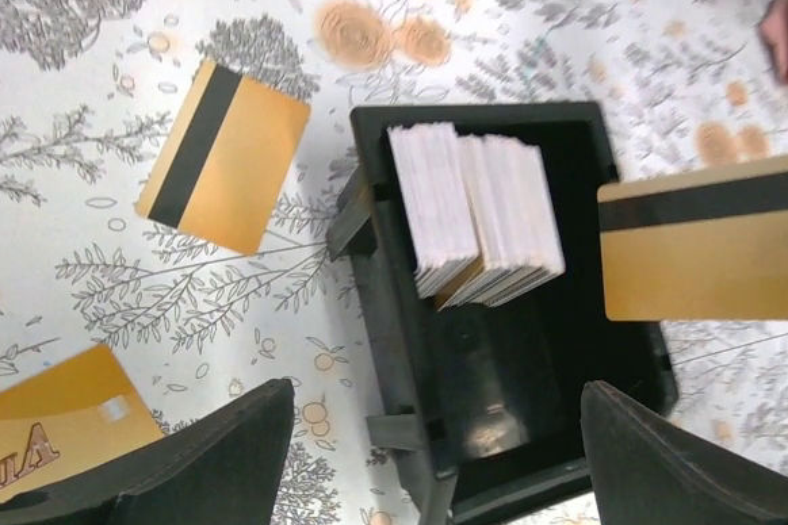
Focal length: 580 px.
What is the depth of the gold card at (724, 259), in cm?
19.8
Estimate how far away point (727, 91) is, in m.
0.425
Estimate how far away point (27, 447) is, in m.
0.223
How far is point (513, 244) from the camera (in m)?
0.225
